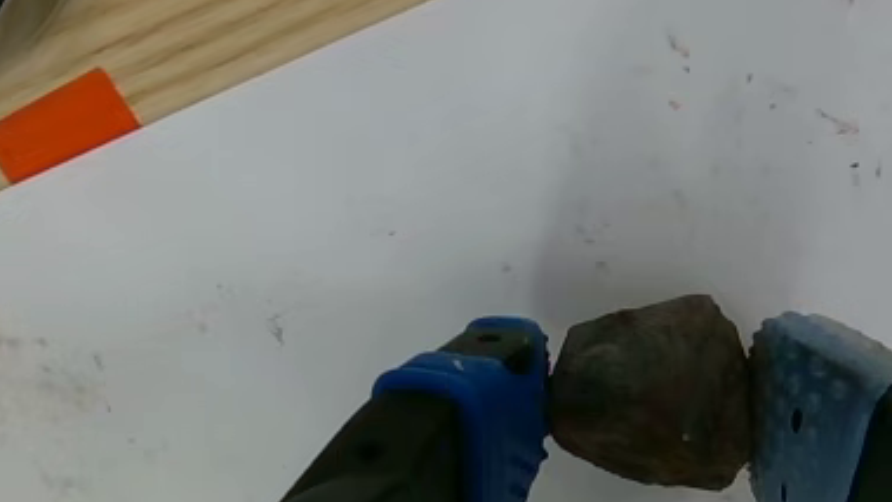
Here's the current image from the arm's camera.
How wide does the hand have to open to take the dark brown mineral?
3 cm
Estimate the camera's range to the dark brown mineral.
12 cm
